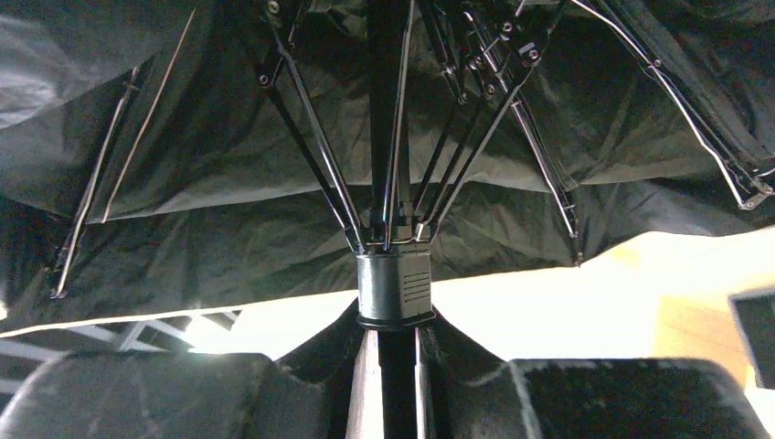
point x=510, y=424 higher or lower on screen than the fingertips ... lower
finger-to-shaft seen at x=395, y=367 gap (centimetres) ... 4.8
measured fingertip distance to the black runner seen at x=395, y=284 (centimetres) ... 4.8
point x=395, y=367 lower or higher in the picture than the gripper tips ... lower
